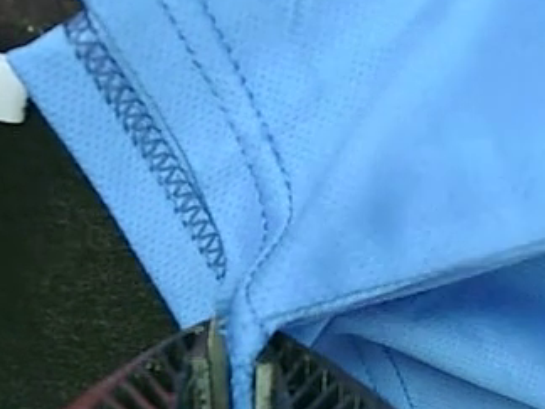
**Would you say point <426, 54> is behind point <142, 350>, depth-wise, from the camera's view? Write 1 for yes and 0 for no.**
0

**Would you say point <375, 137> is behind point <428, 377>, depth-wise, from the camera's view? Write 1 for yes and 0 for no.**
0

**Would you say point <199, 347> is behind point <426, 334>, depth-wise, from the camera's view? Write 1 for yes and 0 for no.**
0

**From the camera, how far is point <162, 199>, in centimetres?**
14.5 centimetres.

